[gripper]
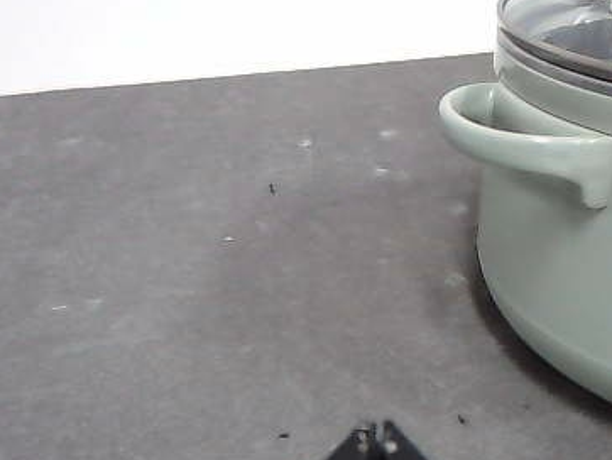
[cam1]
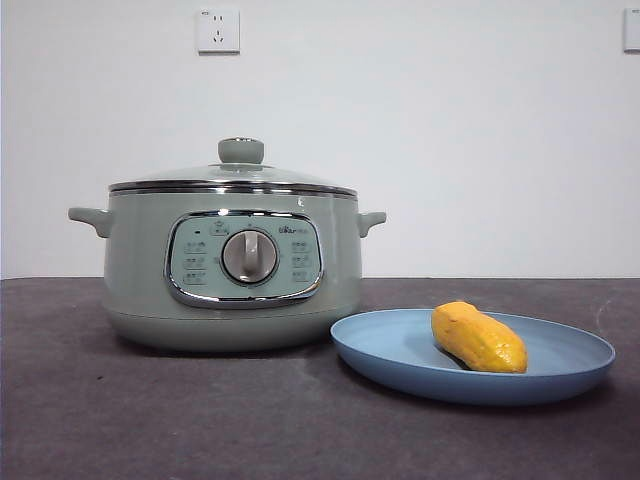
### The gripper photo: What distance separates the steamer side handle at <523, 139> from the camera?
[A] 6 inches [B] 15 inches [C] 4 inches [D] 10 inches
D

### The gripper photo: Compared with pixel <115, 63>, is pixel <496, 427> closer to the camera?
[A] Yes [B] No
A

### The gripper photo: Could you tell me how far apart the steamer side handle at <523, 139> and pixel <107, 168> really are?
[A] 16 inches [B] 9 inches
A

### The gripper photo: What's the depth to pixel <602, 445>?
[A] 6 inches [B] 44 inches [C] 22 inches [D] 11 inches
D

